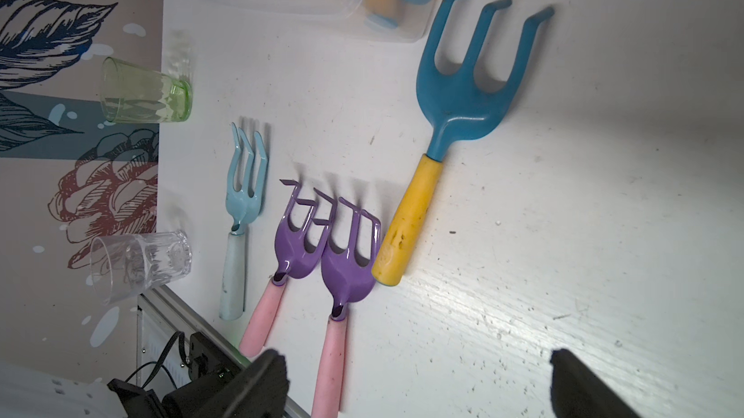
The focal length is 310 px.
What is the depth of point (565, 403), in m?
0.085
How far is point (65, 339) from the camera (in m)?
0.494
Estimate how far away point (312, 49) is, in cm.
29.9
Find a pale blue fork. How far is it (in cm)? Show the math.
Location: (241, 203)
Endpoints: (236, 318), (249, 143)
Size in pixels = √((249 − 236)² + (318 − 143)²) = 175 px
Actual size ≈ 20.0 cm
Distance from the camera = focal length × actual size / size in pixels = 310 × 20.0 / 175 = 35.4 cm
